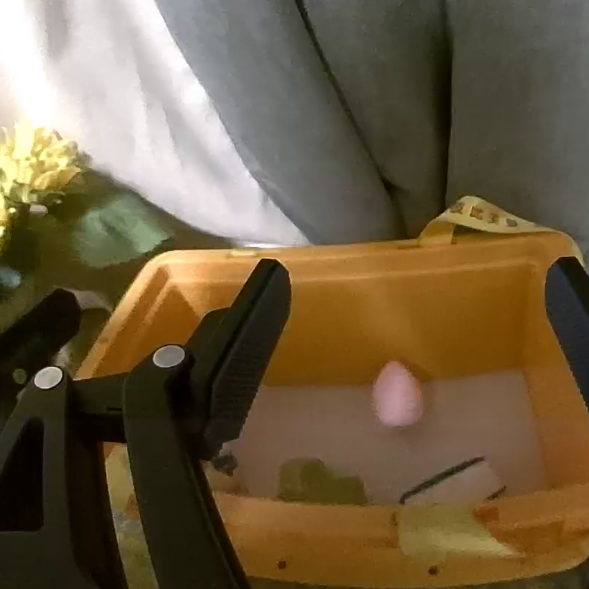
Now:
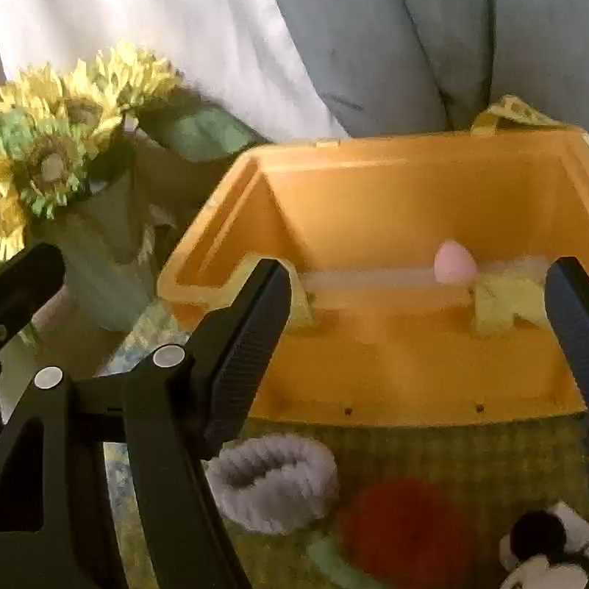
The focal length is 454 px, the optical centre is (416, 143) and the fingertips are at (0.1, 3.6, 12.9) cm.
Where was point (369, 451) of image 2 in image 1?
out of view
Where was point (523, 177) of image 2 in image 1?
[485, 294]
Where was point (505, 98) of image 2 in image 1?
[464, 200]
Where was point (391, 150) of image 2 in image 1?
[318, 264]
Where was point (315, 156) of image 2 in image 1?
[230, 269]
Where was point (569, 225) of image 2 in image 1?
[543, 349]
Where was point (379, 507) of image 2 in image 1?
out of view
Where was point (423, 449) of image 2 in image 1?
out of view
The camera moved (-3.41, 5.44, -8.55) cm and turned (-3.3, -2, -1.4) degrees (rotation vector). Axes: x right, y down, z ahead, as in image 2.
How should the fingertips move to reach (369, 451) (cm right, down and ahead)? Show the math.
Match in image 1: out of view, so can't triangulate
Depth by eye ≈ 26.0 cm
Right of the camera ≈ -3.3 cm
Down from the camera ≈ 21.4 cm
Offset = (right, down, depth) - fingertips = (-3.3, 21.4, 26.0) - (0.1, 3.6, 12.9) = (-3.4, 17.8, 13.1) cm
If I closed now, would that point be between the fingertips? no
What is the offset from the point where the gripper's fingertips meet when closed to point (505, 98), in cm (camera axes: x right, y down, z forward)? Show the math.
Match in image 1: (464, 200)
Lens distortion: small
Without the rotation = (464, 200) rotated by (3.3, 2, 1.4) degrees = (479, 175)
Shift in y = 175 - 98 = 77 px
Pixels from centre = 175 - 143 = 32 px
Depth = (focal length × move down - pixels from centre × move ahead) / shift = (454 × 5.44 - 32 × (-8.55)) / 77 = (2469.76 - (-273.6)) / 77 = 2743.36 / 77 = 35.6 cm
Right of the camera = (x - centre x) × depth / focal length = (505 - 416) × 35.6 / 454 = 7.0 cm
Down from the camera = (y - centre y) × depth / focal length = (98 - 143) × 35.6 / 454 = -3.5 cm
Offset = (right, down, depth) - fingertips = (7.0, -3.5, 35.6) - (0.1, 3.6, 12.9) = (6.9, -7.1, 22.7) cm
If I closed now, would that point be between the fingertips? no
